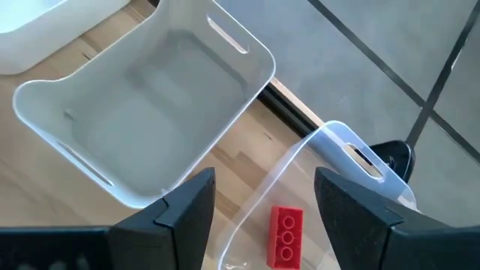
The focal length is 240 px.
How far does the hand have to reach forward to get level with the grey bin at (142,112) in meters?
approximately 0.171 m

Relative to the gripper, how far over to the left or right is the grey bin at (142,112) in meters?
0.126 m left

